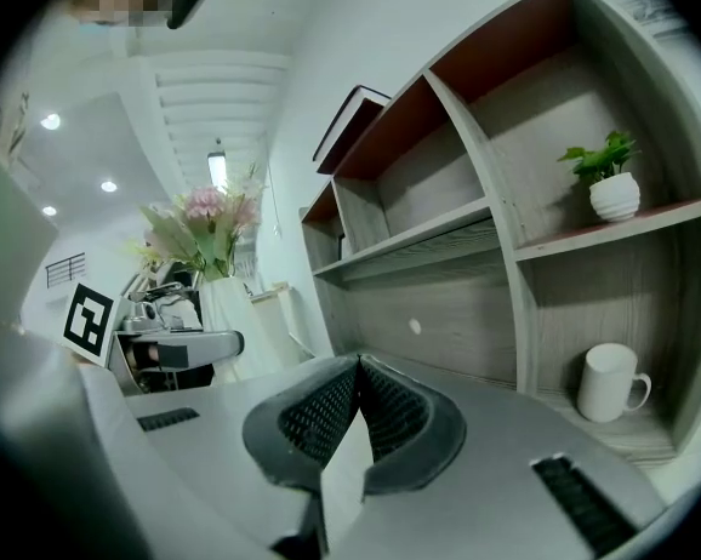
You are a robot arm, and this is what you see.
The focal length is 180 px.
From where the camera sits, does the flowers at x=204, y=222 lie nearer than the surface at x=266, y=349? Return a boolean. true
Tell me the distance from the viewpoint to the surface at x=467, y=261. 12.4 inches
Give me the depth of the surface at x=354, y=116. 9.8 inches
which one closer to camera, the surface at x=334, y=316 or the surface at x=394, y=163? the surface at x=394, y=163
